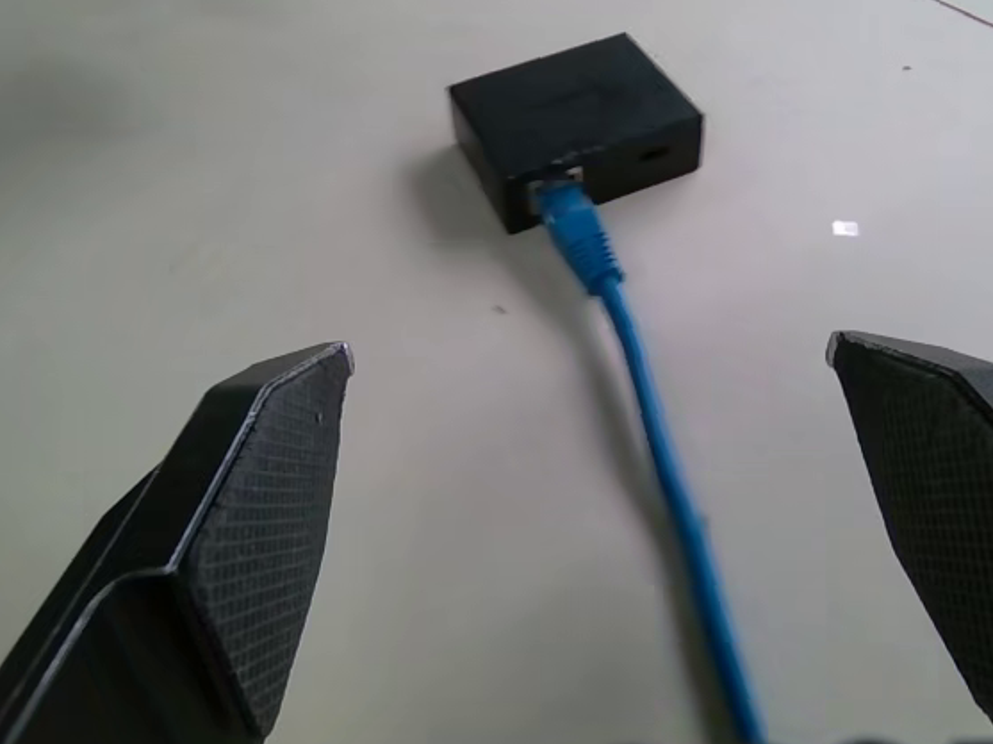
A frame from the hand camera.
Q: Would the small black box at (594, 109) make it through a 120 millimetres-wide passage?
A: yep
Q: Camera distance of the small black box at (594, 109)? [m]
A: approx. 0.185 metres
